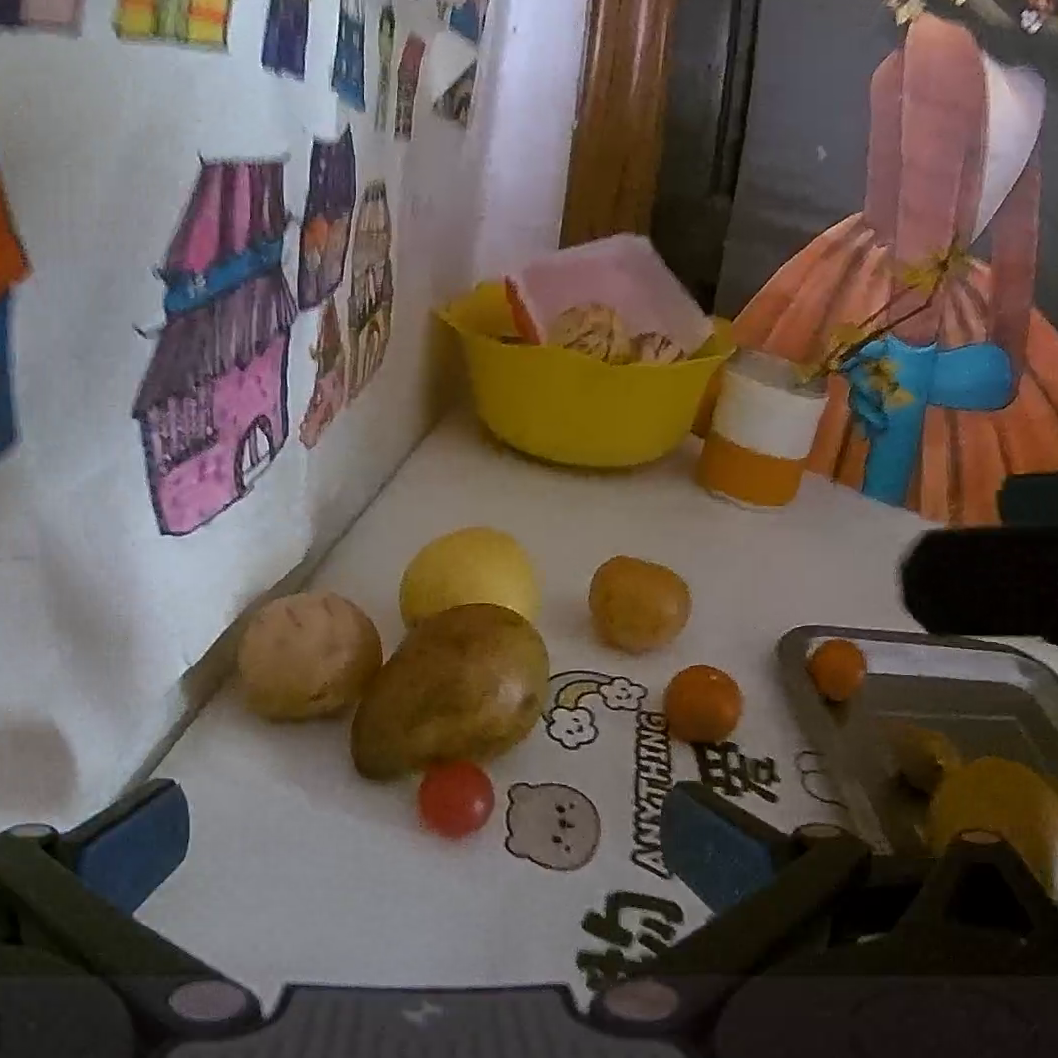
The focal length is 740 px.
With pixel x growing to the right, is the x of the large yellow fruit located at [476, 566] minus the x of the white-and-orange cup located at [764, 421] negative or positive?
negative

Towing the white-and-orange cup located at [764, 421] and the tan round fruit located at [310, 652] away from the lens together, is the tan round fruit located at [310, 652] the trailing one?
yes

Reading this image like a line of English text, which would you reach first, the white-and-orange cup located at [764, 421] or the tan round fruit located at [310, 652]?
the tan round fruit

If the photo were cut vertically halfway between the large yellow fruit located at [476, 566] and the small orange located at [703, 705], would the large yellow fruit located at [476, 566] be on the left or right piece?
left

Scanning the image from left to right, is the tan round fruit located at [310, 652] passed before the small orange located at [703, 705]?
yes

